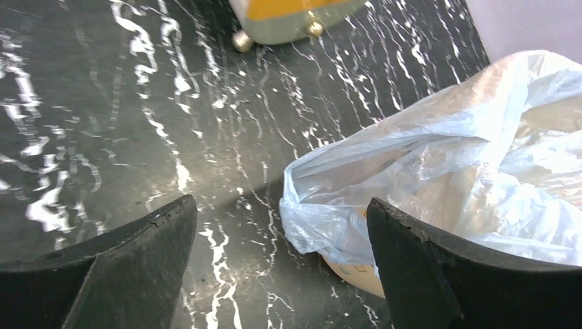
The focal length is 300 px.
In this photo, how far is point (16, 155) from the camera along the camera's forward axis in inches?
10.68

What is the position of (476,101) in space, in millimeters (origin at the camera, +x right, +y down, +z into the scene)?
(122, -42, 187)

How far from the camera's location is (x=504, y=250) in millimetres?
150

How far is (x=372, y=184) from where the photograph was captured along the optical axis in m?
0.20

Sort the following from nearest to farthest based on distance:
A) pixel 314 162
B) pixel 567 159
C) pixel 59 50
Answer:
pixel 314 162, pixel 567 159, pixel 59 50

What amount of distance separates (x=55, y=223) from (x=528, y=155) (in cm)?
44.4

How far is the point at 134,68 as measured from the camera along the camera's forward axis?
0.33 m

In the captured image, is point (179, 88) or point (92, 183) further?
point (179, 88)

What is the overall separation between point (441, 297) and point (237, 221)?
11.45 inches

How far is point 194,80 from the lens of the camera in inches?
14.11

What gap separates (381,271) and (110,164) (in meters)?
0.29

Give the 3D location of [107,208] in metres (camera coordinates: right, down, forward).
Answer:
(-0.179, 0.041, 0.295)

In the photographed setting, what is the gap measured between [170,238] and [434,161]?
152 mm

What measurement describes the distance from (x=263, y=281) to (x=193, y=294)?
81 mm

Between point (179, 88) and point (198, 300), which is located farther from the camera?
point (179, 88)

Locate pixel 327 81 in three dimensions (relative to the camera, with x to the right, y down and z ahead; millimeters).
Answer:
(64, -131, 449)

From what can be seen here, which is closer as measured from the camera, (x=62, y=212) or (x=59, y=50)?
(x=62, y=212)

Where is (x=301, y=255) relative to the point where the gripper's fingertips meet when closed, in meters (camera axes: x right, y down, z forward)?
(0.023, 0.095, 0.229)

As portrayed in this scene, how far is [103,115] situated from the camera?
12.14 inches

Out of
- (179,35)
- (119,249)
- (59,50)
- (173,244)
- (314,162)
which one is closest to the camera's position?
(119,249)

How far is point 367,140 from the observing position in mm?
206

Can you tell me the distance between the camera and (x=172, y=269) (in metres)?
0.12

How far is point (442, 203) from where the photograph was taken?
0.18 m

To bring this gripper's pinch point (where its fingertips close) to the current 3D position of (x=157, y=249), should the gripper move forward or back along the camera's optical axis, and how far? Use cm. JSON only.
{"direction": "back", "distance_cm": 4.6}

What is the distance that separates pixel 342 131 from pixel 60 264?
1.349 feet

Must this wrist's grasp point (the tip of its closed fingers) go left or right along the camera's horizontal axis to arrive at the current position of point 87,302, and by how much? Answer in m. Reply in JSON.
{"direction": "left", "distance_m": 0.043}

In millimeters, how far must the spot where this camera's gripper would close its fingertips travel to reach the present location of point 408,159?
92
